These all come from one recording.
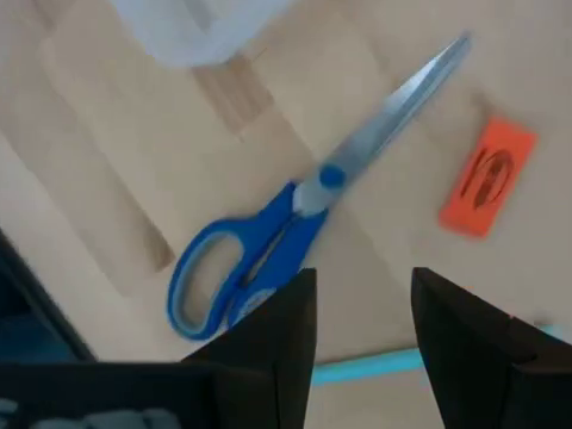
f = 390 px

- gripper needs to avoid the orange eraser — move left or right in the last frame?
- left
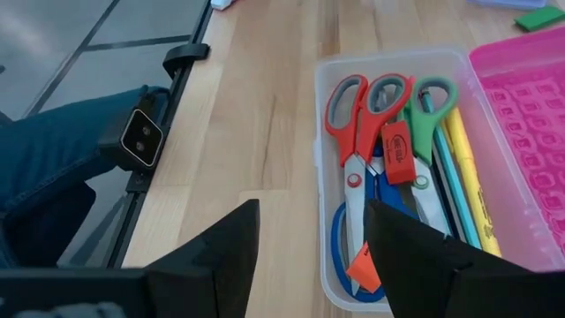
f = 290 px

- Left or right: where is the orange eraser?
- right
